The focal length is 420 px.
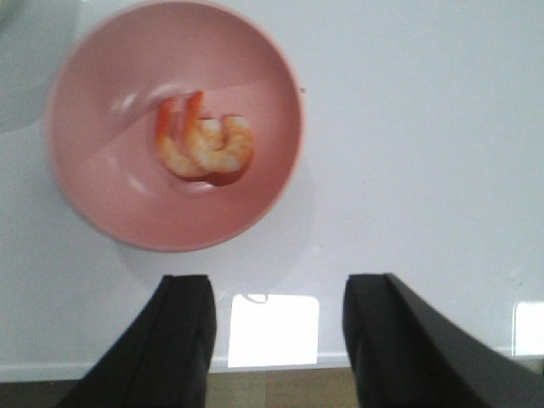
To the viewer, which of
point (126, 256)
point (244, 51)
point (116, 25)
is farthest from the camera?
point (126, 256)

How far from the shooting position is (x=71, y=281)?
0.890 feet

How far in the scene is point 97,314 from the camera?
27.2 cm

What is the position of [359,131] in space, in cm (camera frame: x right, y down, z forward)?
(6.7, -4.6, 30.8)

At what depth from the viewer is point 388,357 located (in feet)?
0.26

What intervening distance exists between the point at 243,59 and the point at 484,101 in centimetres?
19.2

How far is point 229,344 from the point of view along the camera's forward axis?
11.10 inches

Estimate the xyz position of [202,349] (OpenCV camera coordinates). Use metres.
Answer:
(-0.015, 0.035, 0.094)

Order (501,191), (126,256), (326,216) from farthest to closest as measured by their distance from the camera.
(501,191), (326,216), (126,256)

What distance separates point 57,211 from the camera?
0.27 meters

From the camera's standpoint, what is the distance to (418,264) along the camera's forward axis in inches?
12.08

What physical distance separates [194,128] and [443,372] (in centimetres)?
22.5

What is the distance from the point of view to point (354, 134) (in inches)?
12.10

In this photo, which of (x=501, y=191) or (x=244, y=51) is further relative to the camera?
(x=501, y=191)

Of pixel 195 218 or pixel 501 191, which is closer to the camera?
pixel 195 218

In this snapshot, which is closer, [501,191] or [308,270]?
[308,270]

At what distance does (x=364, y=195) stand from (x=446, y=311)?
103 mm

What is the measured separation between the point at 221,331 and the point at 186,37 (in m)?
0.19

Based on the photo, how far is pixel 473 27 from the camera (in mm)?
329

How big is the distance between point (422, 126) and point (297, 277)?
5.78 inches

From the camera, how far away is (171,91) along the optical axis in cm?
27.9

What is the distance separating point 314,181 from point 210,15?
0.421ft

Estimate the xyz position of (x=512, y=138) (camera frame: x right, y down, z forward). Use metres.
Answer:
(0.188, -0.043, 0.326)
